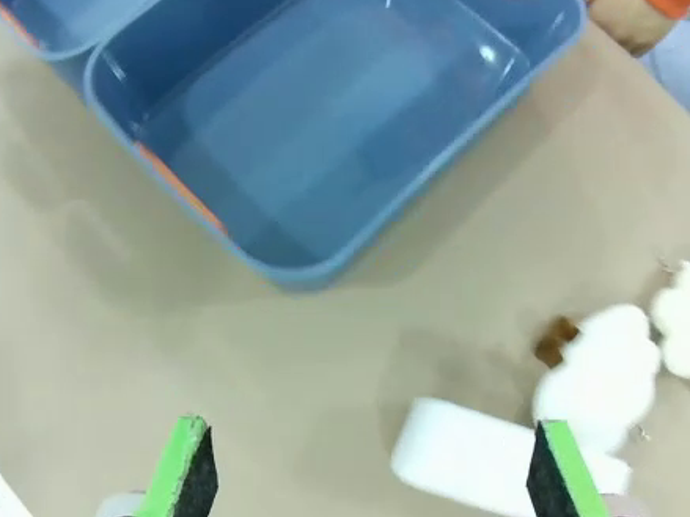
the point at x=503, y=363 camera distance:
369 millimeters
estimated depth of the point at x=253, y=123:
393 millimeters
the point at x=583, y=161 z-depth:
406 millimeters
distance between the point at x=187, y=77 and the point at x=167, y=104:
25 millimeters
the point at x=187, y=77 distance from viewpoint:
396 millimeters
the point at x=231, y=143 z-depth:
388 millimeters
